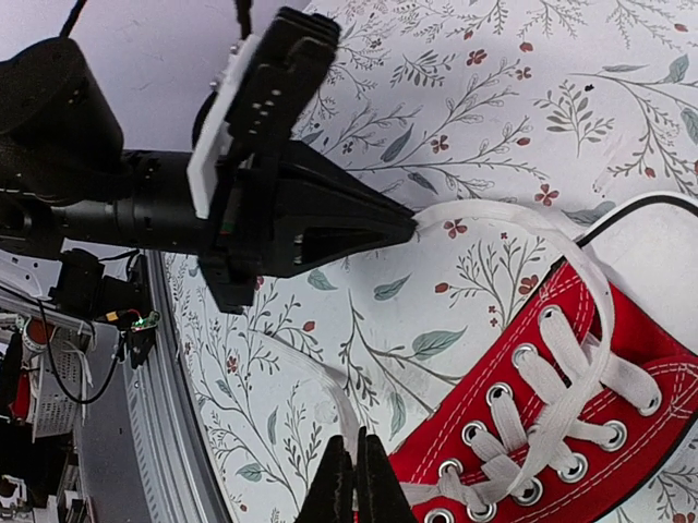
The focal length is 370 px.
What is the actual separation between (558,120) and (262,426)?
282 mm

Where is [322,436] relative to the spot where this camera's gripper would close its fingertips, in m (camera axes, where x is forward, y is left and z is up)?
(0.120, 0.019, -0.058)

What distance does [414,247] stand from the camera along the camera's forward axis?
218 millimetres

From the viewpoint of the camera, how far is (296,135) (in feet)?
1.16

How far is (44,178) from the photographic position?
11.5cm

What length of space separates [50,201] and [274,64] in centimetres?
12.1

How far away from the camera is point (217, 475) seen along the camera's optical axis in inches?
10.39

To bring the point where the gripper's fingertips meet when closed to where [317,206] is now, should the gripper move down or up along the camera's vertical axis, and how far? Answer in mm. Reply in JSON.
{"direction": "up", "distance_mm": 77}

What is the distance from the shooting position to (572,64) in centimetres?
18.0

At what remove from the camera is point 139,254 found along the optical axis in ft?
1.78

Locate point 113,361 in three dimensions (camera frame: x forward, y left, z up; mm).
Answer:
(497, 378, -163)

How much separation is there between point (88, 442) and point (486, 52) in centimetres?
84.1

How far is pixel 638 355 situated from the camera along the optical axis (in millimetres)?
93

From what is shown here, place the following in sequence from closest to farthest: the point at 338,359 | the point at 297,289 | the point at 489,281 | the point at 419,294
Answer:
the point at 489,281 < the point at 419,294 < the point at 338,359 < the point at 297,289

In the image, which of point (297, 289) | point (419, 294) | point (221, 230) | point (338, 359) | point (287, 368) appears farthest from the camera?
point (297, 289)

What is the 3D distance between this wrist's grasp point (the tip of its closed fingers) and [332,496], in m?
0.03

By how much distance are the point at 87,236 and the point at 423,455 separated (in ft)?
0.66

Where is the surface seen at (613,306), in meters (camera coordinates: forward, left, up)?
(0.101, -0.087, -0.016)

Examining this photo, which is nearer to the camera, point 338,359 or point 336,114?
point 338,359

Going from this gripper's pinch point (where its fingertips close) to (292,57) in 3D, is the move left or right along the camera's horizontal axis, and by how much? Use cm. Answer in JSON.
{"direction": "left", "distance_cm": 1.9}

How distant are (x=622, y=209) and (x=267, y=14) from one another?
2.080 ft

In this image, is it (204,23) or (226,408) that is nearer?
(226,408)

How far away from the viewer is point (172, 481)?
30.6 cm

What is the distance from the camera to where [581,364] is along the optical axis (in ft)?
0.33

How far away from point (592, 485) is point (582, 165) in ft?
0.49

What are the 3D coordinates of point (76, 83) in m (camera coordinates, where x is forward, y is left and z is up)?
(0.104, 0.104, 0.067)

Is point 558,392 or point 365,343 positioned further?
point 365,343
